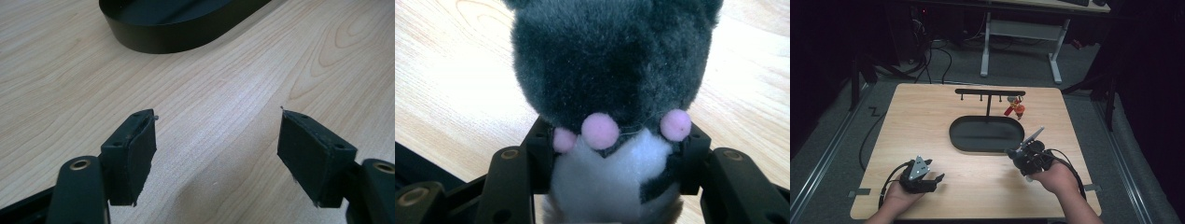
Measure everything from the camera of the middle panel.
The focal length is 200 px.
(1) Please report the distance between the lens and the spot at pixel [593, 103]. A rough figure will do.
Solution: Approx. 0.07 m
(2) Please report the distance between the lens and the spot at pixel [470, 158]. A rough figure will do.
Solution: Approx. 0.19 m
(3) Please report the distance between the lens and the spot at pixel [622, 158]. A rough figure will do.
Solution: Approx. 0.07 m
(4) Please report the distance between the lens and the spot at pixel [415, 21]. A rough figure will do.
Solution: Approx. 0.17 m
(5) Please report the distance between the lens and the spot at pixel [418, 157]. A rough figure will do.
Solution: Approx. 0.19 m
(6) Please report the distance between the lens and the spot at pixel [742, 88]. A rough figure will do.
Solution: Approx. 0.17 m
